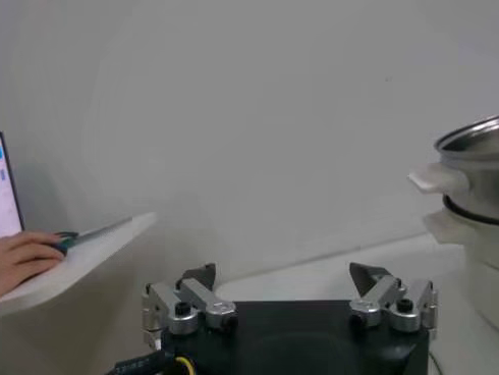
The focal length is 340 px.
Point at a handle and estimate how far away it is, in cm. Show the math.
Position in the image: (442, 179)
Edges: (408, 177), (467, 179)
Size in the image = sqrt((467 - 408)**2 + (179 - 177)**2) = 59 px
Real size ~ 6.8 cm
Distance = focal length * real size / size in the image = 340 * 6.8 / 59 = 39.2 cm
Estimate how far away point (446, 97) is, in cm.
64.3
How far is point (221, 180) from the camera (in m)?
0.73
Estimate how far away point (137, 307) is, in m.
0.81
